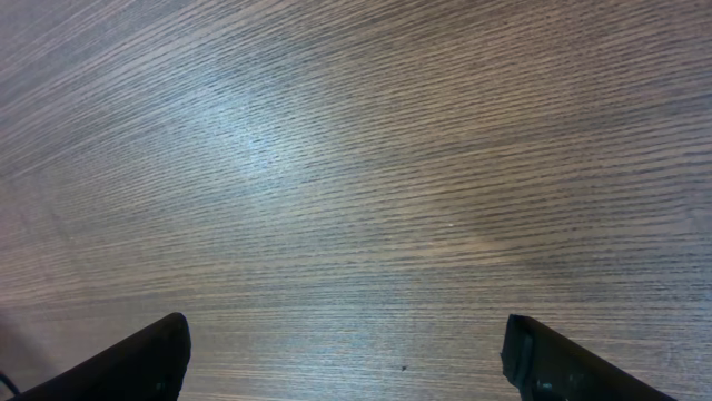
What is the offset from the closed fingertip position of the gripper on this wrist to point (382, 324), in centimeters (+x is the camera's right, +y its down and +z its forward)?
(1.6, 3.1, 9.5)

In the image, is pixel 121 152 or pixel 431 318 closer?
pixel 431 318

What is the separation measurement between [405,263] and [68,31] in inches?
9.40

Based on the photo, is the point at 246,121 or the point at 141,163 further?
the point at 141,163

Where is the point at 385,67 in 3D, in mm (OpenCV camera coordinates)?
(14, -58, 157)

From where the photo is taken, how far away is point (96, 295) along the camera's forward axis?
26.9cm

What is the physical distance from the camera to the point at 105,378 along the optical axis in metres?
0.06

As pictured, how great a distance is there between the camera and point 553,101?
0.14 m

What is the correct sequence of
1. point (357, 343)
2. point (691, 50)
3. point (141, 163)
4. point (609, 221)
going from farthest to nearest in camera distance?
point (141, 163)
point (357, 343)
point (609, 221)
point (691, 50)

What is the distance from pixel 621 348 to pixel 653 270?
0.123 feet

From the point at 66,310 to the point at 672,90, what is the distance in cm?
40.0

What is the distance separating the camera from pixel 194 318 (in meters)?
0.24

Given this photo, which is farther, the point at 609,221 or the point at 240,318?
the point at 240,318

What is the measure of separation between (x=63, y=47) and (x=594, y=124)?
287 millimetres

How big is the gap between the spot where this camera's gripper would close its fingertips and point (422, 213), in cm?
8.5

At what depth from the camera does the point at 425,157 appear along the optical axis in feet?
0.53

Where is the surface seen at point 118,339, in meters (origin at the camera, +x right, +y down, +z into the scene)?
(-0.179, 0.107, 0.274)

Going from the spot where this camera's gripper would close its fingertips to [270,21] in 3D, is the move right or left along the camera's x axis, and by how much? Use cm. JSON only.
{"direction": "left", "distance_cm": 3.8}

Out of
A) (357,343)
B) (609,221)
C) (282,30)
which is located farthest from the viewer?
(357,343)

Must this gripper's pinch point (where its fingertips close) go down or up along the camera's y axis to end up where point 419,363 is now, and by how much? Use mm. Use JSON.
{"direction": "down", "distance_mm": 51}

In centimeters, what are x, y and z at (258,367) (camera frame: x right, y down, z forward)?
(-6.0, 10.7, 23.0)

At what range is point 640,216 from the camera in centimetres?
13.9

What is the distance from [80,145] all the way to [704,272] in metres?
0.33

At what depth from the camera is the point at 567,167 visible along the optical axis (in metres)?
0.14

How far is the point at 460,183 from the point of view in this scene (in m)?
0.16

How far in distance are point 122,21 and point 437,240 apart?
20.6cm

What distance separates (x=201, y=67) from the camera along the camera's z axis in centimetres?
18.9
